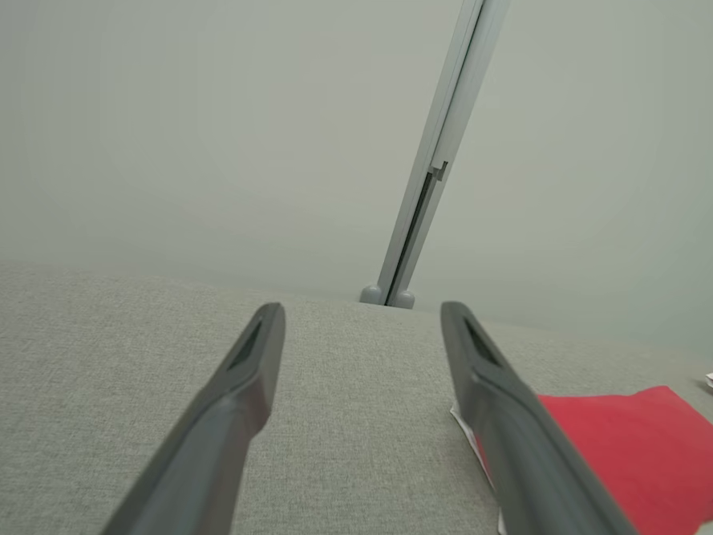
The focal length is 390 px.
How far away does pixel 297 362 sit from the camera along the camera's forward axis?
0.295 m

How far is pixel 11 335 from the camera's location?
25.9 cm

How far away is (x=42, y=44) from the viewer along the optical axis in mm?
522

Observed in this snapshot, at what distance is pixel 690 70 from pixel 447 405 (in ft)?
2.568

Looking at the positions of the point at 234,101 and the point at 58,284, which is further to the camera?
the point at 234,101

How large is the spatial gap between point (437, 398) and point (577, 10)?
0.652m

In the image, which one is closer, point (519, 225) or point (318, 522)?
point (318, 522)

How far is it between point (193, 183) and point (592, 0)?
0.682 metres

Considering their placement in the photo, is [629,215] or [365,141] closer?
[365,141]

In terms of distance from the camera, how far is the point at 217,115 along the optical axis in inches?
23.33

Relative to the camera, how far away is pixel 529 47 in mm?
615

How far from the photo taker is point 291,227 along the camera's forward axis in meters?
0.681

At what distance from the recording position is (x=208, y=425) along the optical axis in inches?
2.59

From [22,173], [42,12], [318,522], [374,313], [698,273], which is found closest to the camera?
[318,522]

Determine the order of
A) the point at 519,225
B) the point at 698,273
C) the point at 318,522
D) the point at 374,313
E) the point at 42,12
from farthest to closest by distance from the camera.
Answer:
the point at 698,273 → the point at 519,225 → the point at 42,12 → the point at 374,313 → the point at 318,522

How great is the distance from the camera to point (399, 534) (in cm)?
18.9

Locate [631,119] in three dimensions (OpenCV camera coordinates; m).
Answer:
(0.494, -0.266, 0.683)

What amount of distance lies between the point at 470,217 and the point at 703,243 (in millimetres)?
567

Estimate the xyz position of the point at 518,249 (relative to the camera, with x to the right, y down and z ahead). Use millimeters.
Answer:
(321, -36, 763)

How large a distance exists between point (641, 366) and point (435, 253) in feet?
1.257

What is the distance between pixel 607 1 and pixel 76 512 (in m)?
0.854

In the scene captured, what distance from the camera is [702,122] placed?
2.297 ft

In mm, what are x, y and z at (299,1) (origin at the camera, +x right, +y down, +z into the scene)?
(-77, -365, 549)
